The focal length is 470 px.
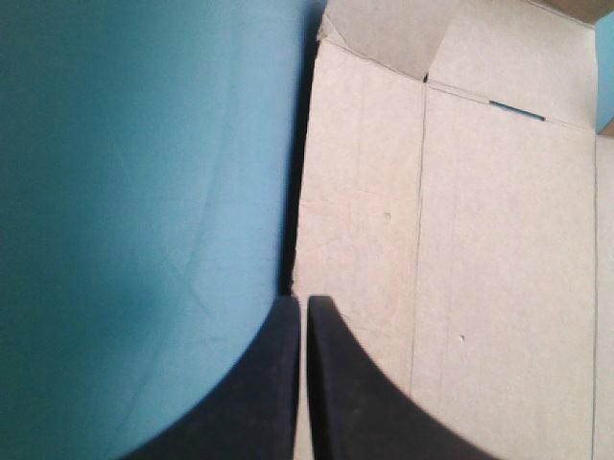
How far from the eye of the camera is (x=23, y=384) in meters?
0.23

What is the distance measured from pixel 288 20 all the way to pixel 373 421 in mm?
277

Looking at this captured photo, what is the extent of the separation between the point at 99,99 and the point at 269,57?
0.10 m

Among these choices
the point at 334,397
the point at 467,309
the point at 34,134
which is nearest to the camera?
the point at 334,397

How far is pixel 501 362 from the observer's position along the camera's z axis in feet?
1.14

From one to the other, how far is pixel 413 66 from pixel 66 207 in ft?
0.78

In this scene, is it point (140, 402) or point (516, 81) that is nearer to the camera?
point (140, 402)

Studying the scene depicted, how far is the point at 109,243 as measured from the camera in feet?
0.82

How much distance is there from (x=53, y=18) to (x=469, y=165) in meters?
0.28

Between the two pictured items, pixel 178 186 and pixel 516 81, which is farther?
pixel 516 81

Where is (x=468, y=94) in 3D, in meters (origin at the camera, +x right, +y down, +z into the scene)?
(0.120, -0.082, 0.348)

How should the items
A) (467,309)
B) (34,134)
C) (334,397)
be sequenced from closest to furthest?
1. (334,397)
2. (34,134)
3. (467,309)

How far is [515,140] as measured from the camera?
1.189ft

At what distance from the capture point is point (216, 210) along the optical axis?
27.4cm

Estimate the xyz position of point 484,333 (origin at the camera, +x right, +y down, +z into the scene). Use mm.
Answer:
(130, 91, 342)

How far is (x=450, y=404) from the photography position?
32.7cm

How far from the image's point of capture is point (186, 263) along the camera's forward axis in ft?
0.87

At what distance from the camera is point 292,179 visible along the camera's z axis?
293mm

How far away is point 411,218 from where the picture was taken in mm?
324

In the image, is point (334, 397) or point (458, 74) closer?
point (334, 397)

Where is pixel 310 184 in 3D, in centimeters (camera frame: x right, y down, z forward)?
(0.4, -1.4, 29.7)

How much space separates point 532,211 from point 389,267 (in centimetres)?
13.4

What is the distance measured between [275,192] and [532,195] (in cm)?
20.7
